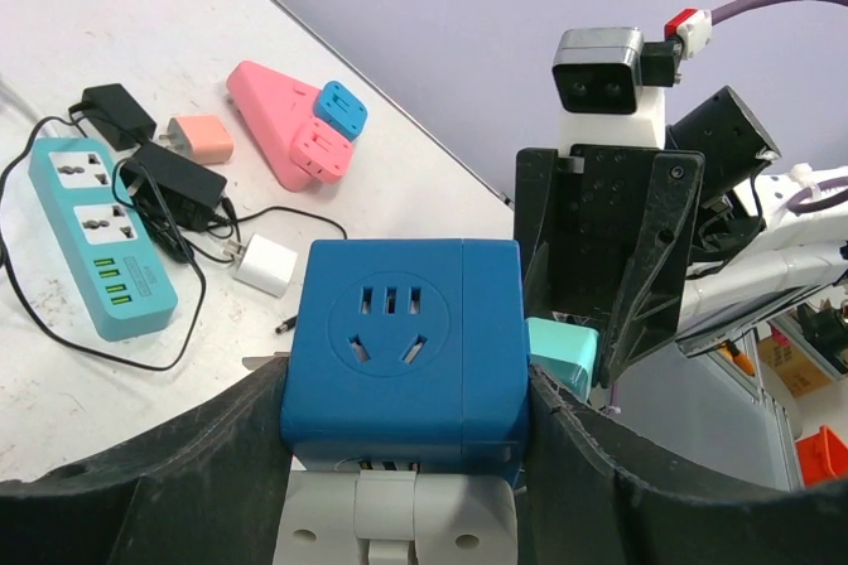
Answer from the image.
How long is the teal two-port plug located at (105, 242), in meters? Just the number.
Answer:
0.164
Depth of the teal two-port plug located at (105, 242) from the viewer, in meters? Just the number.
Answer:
0.381
